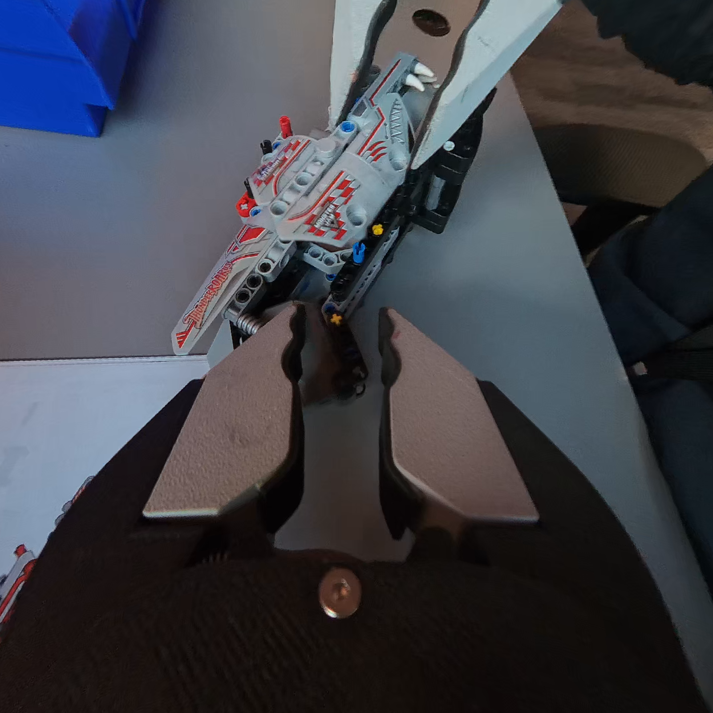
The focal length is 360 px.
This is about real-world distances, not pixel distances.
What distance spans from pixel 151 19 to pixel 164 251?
0.638ft

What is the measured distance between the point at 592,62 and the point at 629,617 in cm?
225.7

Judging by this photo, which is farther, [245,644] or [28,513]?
[28,513]

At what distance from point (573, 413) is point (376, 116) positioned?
19.1 centimetres

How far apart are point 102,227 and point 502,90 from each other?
32.3 cm

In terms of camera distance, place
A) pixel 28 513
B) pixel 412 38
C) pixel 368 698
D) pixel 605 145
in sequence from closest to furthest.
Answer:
pixel 368 698 < pixel 28 513 < pixel 412 38 < pixel 605 145

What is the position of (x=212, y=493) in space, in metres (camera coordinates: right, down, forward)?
(-0.027, 0.025, 0.066)

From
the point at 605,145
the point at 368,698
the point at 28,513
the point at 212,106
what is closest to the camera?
the point at 368,698

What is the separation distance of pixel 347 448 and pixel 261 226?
0.369ft

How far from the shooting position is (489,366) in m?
0.215

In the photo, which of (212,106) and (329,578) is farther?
(212,106)

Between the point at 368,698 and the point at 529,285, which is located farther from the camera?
the point at 529,285

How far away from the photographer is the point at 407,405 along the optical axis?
88 millimetres

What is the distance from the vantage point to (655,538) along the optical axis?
0.204 metres

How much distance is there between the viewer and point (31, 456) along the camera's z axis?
6.00 inches

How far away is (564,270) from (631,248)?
0.051 metres

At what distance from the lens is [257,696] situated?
0.139 feet

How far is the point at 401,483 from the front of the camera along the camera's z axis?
71 millimetres

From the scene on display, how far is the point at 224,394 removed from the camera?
3.48 inches

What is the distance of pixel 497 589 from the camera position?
52 mm

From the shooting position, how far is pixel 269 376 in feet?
0.309

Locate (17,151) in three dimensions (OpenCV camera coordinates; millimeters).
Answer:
(-194, -117, 192)

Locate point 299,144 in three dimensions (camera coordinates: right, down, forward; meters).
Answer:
(-0.023, -0.085, 0.140)
